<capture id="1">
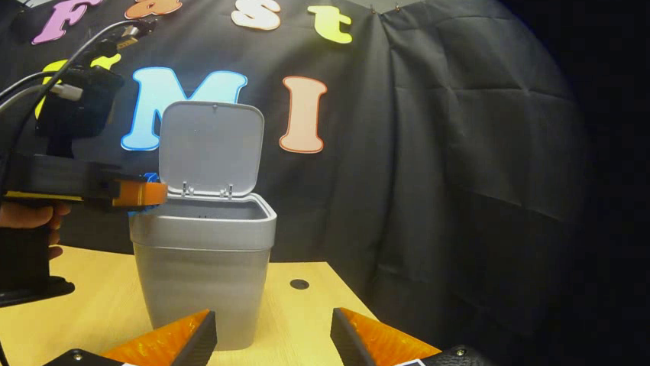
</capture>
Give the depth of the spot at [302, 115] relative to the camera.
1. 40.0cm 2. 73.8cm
2. 73.8cm
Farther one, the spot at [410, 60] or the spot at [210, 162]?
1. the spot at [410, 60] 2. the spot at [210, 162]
1. the spot at [410, 60]
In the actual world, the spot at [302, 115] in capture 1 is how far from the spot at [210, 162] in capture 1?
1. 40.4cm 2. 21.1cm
1. 40.4cm
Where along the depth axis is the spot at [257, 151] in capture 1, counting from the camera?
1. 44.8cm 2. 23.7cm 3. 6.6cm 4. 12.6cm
1. 44.8cm
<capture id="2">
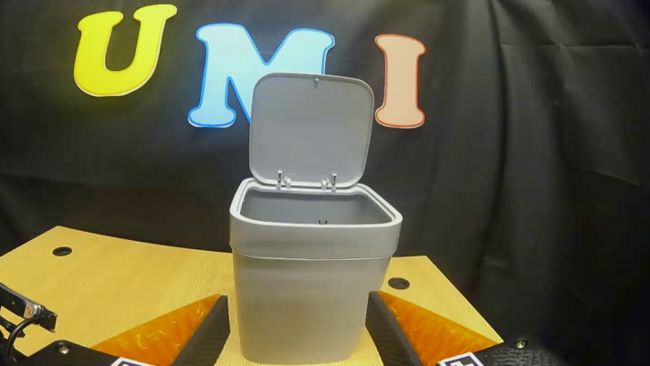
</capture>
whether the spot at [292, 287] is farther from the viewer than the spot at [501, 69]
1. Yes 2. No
2. No
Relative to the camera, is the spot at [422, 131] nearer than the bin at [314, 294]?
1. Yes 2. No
2. No
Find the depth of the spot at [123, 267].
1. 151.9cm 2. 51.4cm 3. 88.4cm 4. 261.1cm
2. 51.4cm
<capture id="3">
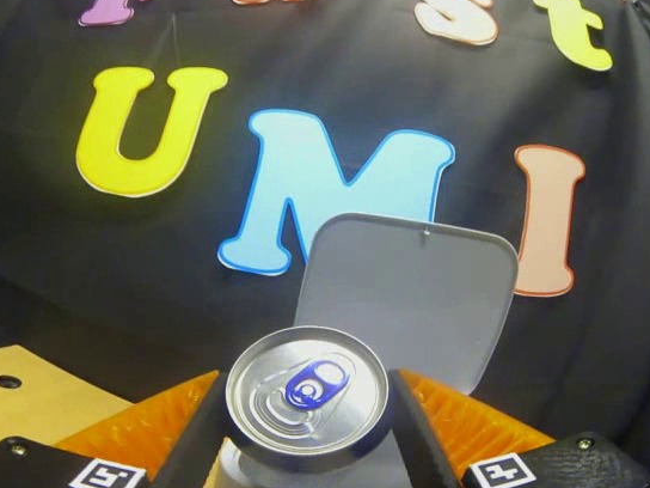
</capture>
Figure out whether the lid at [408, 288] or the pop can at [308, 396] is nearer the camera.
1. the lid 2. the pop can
2. the pop can
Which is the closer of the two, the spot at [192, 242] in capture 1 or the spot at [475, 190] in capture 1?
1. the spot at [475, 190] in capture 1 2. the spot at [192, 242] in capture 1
2. the spot at [192, 242] in capture 1
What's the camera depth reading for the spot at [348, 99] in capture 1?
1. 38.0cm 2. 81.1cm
2. 81.1cm
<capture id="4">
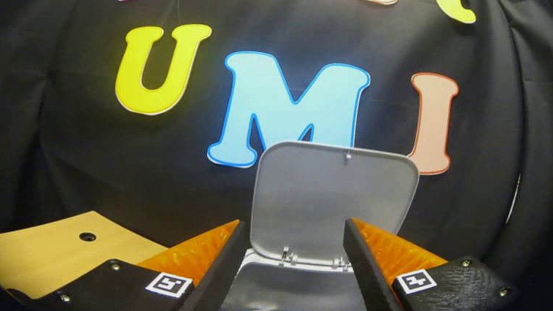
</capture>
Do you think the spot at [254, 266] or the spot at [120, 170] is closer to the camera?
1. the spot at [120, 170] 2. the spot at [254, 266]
2. the spot at [254, 266]
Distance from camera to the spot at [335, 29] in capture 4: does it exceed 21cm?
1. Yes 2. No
1. Yes
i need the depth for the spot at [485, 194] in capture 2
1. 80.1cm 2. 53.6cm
1. 80.1cm
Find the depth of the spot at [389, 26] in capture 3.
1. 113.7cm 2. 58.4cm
2. 58.4cm
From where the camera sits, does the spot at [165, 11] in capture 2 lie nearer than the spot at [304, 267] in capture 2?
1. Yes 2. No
2. No
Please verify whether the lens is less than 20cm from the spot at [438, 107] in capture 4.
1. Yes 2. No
2. No
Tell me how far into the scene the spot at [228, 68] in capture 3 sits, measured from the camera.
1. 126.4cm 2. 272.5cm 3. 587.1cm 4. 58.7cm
4. 58.7cm
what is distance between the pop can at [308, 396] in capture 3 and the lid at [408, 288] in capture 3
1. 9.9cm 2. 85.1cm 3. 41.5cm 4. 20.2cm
4. 20.2cm
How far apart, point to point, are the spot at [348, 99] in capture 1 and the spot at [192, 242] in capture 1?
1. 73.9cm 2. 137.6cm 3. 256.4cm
1. 73.9cm
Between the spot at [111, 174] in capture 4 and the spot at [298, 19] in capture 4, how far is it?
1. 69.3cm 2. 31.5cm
1. 69.3cm
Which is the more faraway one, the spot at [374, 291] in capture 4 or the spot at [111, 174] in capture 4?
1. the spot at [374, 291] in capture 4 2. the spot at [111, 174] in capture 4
2. the spot at [111, 174] in capture 4
